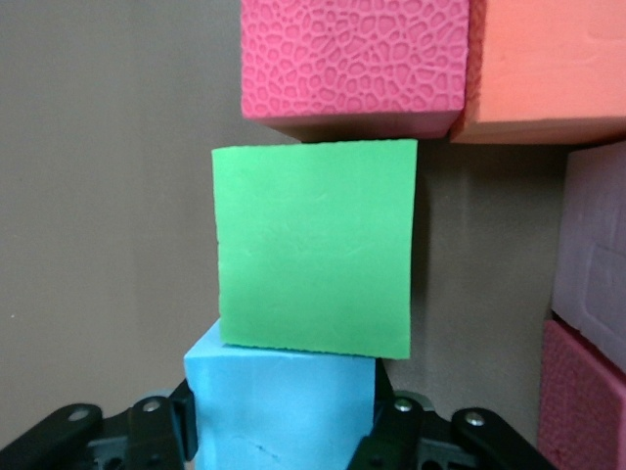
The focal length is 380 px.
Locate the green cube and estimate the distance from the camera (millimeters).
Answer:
[315, 251], 108 millimeters

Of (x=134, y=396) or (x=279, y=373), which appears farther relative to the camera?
(x=134, y=396)

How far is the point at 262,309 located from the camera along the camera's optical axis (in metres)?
0.114

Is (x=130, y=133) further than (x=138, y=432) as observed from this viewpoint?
Yes

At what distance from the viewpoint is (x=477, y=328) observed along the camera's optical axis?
0.158 metres

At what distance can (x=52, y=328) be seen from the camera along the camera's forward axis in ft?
0.698

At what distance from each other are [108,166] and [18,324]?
114mm

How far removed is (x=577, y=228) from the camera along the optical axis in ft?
0.425

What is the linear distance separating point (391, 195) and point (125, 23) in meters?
0.159

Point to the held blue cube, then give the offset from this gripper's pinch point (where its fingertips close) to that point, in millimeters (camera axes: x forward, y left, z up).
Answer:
[278, 422], offset (-47, 1, 5)

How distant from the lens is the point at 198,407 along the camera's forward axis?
0.391ft

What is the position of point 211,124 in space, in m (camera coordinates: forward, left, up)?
(0.173, 0.048, 0.052)

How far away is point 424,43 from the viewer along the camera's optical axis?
0.094 m

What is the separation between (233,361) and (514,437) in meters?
0.081

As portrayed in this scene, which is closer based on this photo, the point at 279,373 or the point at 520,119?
the point at 520,119

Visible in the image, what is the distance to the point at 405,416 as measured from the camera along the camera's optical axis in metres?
0.109

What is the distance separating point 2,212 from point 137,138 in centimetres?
9.8

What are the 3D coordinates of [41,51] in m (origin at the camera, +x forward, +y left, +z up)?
(0.188, 0.137, 0.094)

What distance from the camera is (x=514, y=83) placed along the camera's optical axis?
9.1 cm
